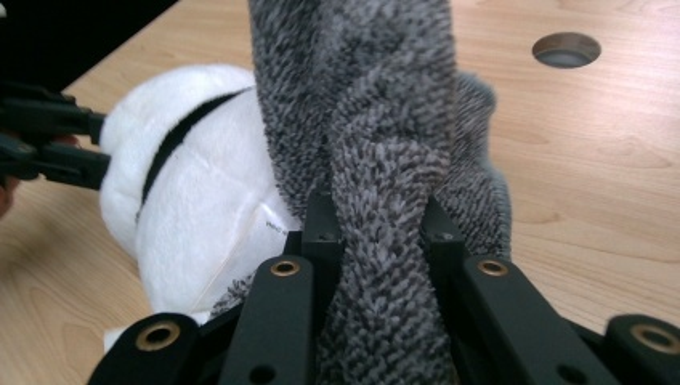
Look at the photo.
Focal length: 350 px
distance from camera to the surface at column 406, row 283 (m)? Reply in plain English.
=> Relative to the camera, the surface at column 406, row 283 sits at a depth of 0.07 metres.
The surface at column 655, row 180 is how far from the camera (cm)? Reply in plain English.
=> The range from the camera to the surface at column 655, row 180 is 21 centimetres.
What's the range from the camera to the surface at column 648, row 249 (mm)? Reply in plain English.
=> The camera sees the surface at column 648, row 249 at a depth of 190 millimetres.
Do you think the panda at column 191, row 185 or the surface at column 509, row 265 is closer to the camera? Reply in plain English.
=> From the camera's viewpoint, the closer of the panda at column 191, row 185 and the surface at column 509, row 265 is the surface at column 509, row 265.
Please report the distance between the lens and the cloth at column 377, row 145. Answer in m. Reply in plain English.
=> The z-distance from the camera to the cloth at column 377, row 145 is 0.08 metres.
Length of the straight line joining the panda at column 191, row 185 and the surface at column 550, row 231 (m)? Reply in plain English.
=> The panda at column 191, row 185 and the surface at column 550, row 231 sit about 0.20 metres from each other.
